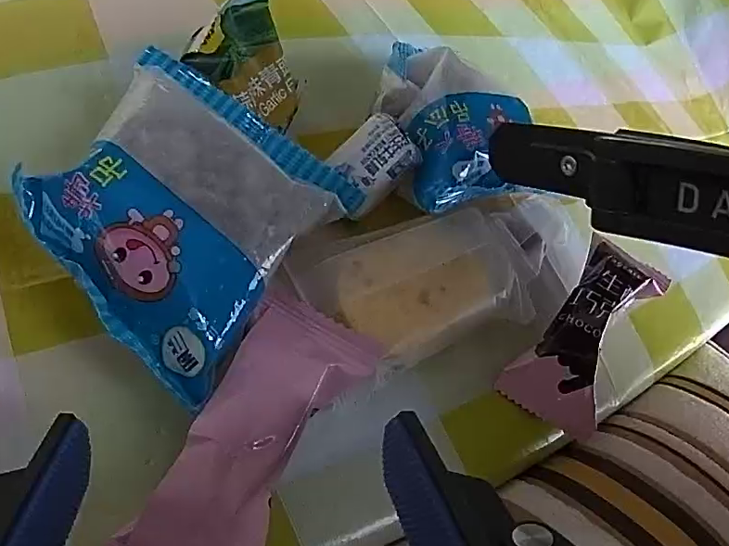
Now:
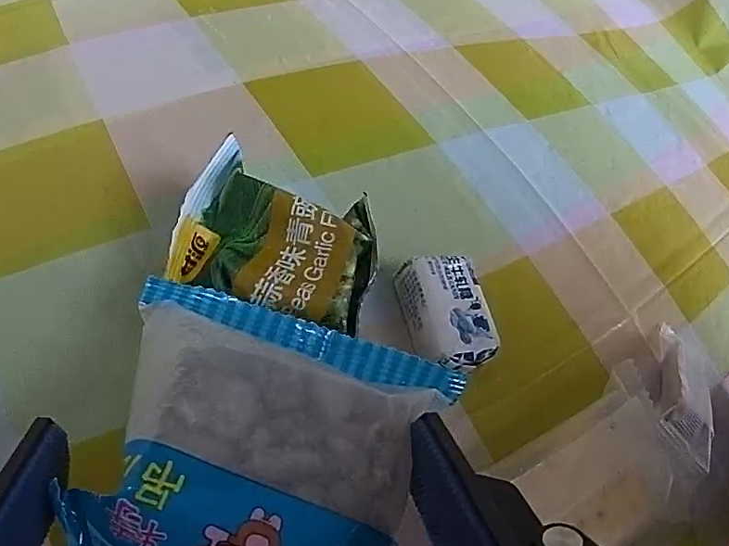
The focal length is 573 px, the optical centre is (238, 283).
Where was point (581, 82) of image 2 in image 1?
[498, 20]
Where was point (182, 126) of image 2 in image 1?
out of view
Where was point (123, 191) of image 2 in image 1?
[91, 35]
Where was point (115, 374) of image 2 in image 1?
[66, 146]
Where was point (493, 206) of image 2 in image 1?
hidden
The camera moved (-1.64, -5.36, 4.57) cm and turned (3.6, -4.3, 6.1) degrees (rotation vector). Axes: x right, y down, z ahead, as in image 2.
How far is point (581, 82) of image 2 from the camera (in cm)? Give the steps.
Match in image 1: (498, 20)
Lens distortion: too large to triangulate
Depth ≈ 24.8 cm
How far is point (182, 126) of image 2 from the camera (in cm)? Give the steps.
Match in image 1: out of view, so can't triangulate
Depth ≈ 20.1 cm
